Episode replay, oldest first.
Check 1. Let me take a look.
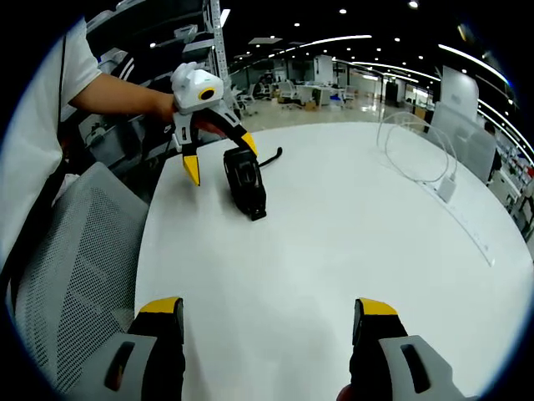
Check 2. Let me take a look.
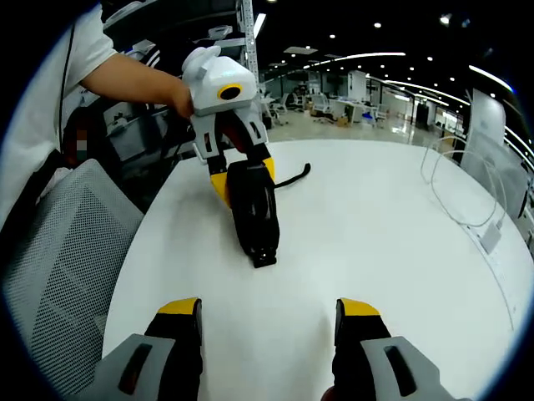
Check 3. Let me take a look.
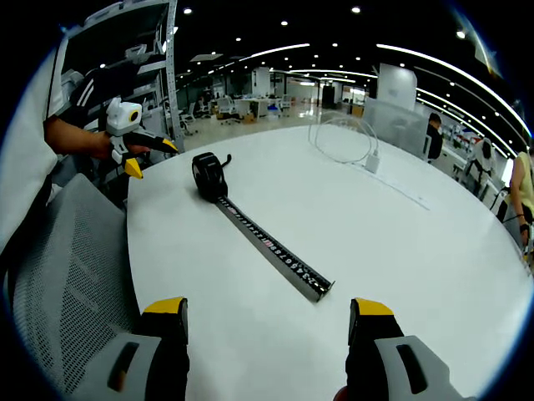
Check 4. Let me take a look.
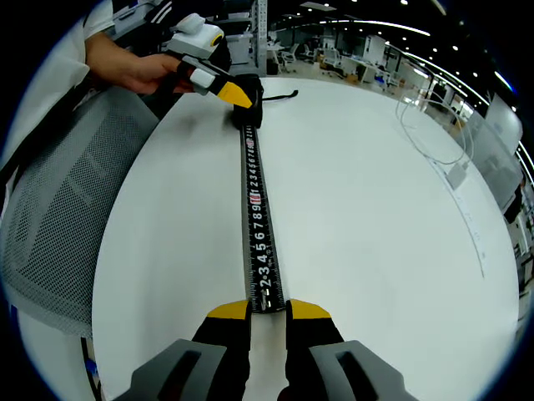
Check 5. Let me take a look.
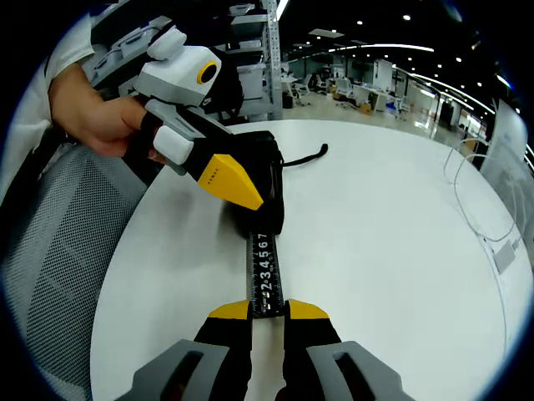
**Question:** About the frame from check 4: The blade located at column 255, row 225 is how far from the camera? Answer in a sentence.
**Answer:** Relative to the camera, the blade located at column 255, row 225 sits at a depth of 15.7 centimeters.

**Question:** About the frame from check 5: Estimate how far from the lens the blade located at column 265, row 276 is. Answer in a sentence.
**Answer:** From where the picture was taken, the blade located at column 265, row 276 is about 12.4 centimeters away.

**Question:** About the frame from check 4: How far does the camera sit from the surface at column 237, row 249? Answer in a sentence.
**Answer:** The picture puts the surface at column 237, row 249 at a depth of 15.3 centimeters.

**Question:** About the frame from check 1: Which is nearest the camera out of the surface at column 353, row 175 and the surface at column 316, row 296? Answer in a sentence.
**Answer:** Weighing the surface at column 353, row 175 against the surface at column 316, row 296 for camera distance, the nearer is the surface at column 316, row 296.

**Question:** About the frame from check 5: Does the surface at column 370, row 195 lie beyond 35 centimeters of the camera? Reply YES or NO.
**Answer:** NO

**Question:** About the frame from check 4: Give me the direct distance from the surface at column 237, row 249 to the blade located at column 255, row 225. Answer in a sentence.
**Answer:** The actual distance between the surface at column 237, row 249 and the blade located at column 255, row 225 is close to 2.7 centimeters.

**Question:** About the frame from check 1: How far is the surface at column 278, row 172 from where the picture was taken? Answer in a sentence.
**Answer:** The surface at column 278, row 172 sits 34.7 centimeters from the camera.

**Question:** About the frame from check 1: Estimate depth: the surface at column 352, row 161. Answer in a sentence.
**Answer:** Relative to the camera, the surface at column 352, row 161 sits at a depth of 35.9 centimeters.

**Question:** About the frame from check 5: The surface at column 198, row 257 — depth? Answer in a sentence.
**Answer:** Relative to the camera, the surface at column 198, row 257 sits at a depth of 16.5 centimeters.

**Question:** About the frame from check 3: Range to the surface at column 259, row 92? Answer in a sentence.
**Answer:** Looking through the camera, the surface at column 259, row 92 is about 473.5 centimeters away.

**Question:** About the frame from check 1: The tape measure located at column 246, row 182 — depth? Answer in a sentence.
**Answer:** In camera coordinates, the tape measure located at column 246, row 182 has a depth of 24.2 centimeters.

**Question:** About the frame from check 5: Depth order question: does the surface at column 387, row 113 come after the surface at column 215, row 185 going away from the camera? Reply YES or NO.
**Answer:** YES

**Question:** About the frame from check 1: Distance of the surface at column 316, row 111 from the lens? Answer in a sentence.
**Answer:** Along the camera's viewing axis, the surface at column 316, row 111 is 343.7 centimeters out.

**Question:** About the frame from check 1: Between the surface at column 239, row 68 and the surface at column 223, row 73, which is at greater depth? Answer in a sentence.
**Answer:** Of the two, the surface at column 239, row 68 and the surface at column 223, row 73, the farther is the surface at column 239, row 68.

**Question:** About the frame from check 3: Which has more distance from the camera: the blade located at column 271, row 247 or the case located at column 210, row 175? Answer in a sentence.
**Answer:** Between the case located at column 210, row 175 and the blade located at column 271, row 247, the one lying at greater depth is the case.

